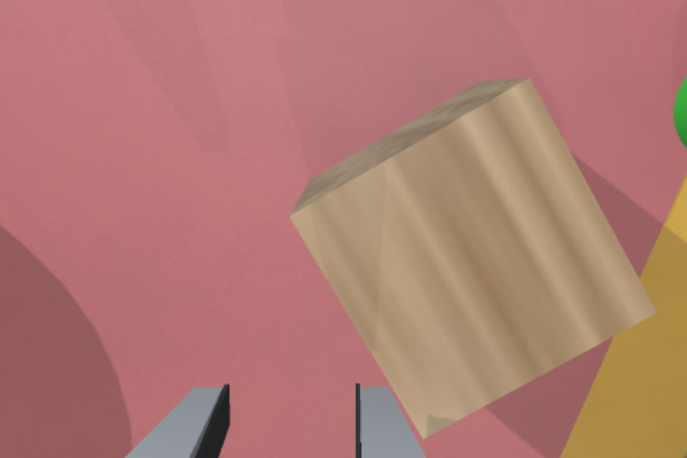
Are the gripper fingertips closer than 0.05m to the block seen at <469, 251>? Yes.
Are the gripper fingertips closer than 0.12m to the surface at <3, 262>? Yes.
